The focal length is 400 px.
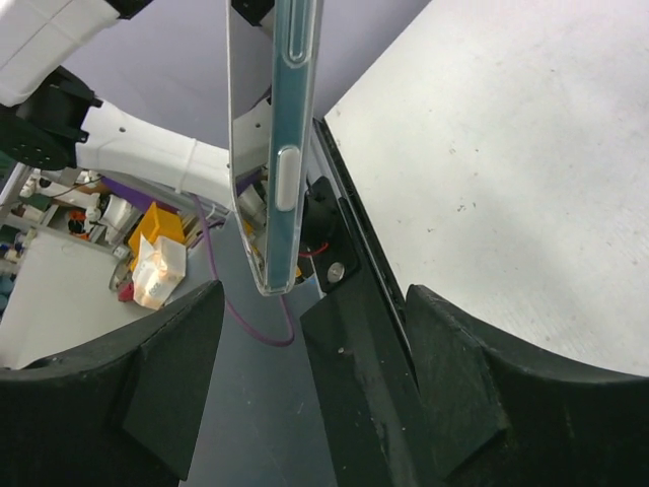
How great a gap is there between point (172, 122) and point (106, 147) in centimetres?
34.3

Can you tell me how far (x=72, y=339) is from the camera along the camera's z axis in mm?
2380

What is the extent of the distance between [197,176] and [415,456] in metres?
0.37

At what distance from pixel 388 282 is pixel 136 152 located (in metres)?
0.32

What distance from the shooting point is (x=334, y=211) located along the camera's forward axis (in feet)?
1.92

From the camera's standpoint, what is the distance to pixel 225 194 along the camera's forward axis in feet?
1.58

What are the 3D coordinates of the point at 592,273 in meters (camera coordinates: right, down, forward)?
(0.223, 0.026, 0.326)

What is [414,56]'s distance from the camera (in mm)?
606

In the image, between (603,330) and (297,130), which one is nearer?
(297,130)

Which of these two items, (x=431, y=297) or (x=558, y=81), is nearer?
(x=431, y=297)

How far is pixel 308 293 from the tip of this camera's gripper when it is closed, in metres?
0.43

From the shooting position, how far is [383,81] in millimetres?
639

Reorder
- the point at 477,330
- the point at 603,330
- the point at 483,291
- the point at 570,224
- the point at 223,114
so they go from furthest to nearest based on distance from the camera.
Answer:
1. the point at 223,114
2. the point at 483,291
3. the point at 570,224
4. the point at 603,330
5. the point at 477,330

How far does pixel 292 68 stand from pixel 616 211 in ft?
1.14

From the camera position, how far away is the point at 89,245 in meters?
2.83

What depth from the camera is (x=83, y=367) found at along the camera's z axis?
0.07m

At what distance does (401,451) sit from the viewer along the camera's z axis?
38.7 cm

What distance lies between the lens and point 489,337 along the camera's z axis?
0.09 m

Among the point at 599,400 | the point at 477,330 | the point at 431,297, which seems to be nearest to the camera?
the point at 599,400

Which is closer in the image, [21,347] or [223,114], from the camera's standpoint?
[223,114]

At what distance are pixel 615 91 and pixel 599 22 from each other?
0.307ft

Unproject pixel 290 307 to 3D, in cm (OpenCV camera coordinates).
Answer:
(-4.8, 9.8, 59.9)

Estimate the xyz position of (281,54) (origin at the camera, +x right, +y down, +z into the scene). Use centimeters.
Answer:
(-0.9, -4.3, 9.2)

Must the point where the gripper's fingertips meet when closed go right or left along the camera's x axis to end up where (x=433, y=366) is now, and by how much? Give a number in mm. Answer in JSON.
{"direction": "right", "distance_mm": 35}

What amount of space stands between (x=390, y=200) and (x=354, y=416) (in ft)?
0.88

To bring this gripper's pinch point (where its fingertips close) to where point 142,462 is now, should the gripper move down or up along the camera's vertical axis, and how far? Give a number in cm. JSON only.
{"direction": "down", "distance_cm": 2.8}

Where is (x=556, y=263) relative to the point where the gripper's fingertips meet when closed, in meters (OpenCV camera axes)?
(0.209, 0.000, 0.200)
